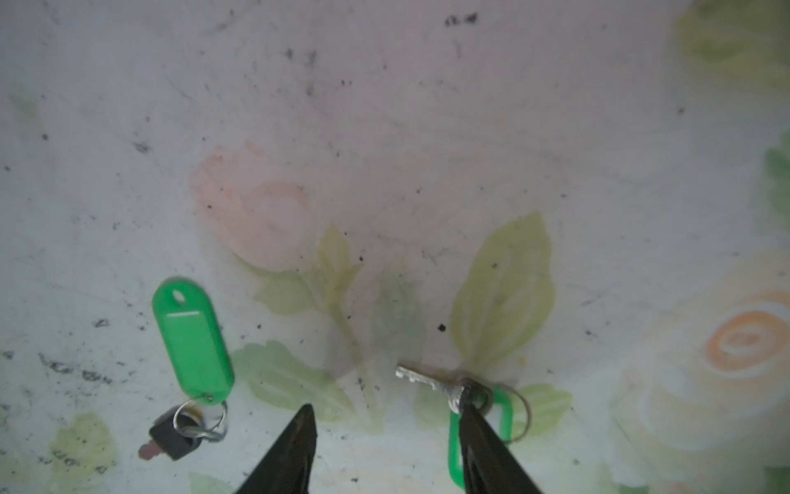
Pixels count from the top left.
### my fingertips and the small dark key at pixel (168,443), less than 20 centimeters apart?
Yes

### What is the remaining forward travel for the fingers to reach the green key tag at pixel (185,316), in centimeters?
1.8 centimeters

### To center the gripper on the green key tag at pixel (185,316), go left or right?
Left

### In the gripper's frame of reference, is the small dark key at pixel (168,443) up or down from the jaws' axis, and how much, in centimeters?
Down by 3.0 centimeters

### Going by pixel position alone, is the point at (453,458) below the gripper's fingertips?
Yes

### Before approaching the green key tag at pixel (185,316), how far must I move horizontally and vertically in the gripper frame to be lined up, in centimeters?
Left by 7.5 centimeters; up by 2.5 centimeters

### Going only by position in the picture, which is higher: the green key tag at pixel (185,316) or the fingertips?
The green key tag at pixel (185,316)

